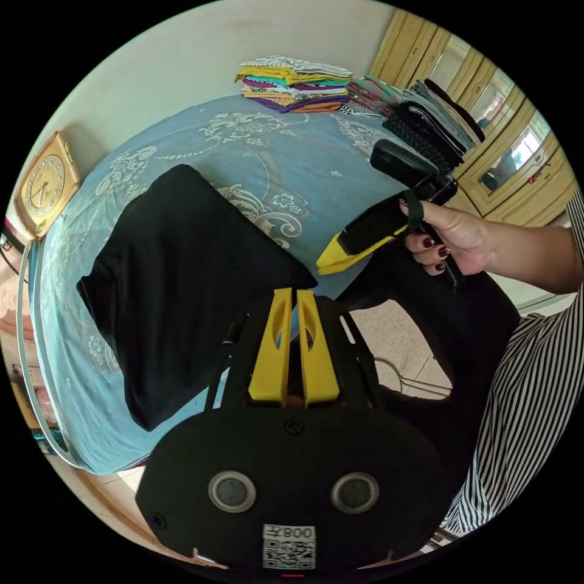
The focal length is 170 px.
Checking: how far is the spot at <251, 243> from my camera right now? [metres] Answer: 0.271 m
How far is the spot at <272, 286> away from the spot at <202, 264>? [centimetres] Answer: 12.0 cm
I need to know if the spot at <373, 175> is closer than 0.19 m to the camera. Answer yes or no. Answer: no
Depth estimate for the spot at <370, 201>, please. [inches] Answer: 14.5 in
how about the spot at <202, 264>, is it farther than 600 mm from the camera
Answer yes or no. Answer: no
